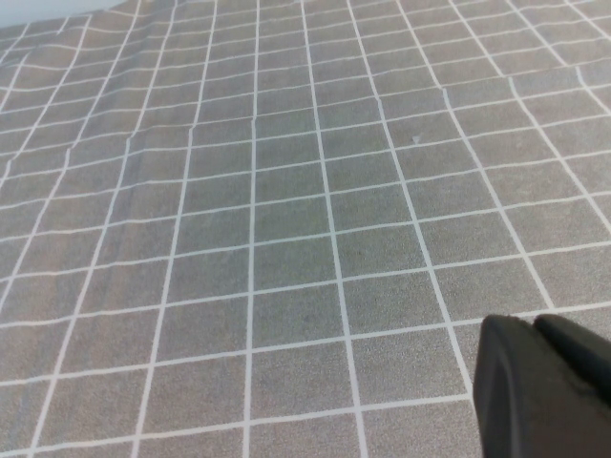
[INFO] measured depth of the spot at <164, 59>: 0.571 metres
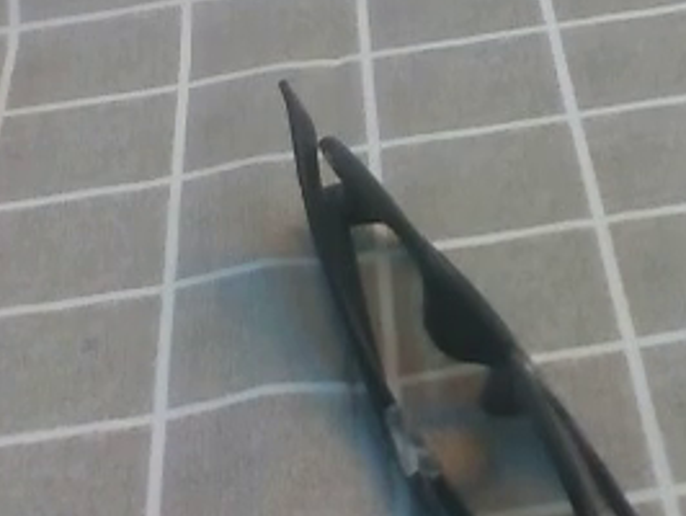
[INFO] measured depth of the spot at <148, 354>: 0.335 metres
